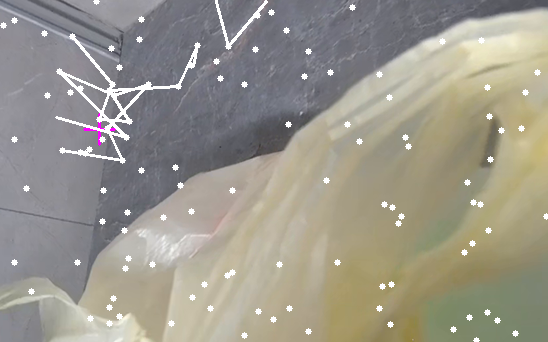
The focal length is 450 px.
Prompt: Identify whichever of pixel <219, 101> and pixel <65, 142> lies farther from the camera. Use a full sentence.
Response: Comparing pixel <219, 101> with pixel <65, 142>, the object at greater depth is pixel <65, 142>.

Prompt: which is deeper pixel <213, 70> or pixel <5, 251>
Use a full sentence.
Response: Comparing pixel <5, 251> and pixel <213, 70>, the more distant object is pixel <5, 251>.

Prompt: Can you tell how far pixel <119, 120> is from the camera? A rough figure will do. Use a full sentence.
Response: By my estimate, pixel <119, 120> is 25 inches from the camera.

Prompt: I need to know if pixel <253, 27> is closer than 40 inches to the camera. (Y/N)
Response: Y

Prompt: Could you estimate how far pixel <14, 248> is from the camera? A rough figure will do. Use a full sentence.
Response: Pixel <14, 248> appears at a camera distance of 25 inches.

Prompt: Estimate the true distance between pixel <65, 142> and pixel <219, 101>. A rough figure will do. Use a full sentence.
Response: The straight-line distance between pixel <65, 142> and pixel <219, 101> is 14 inches.

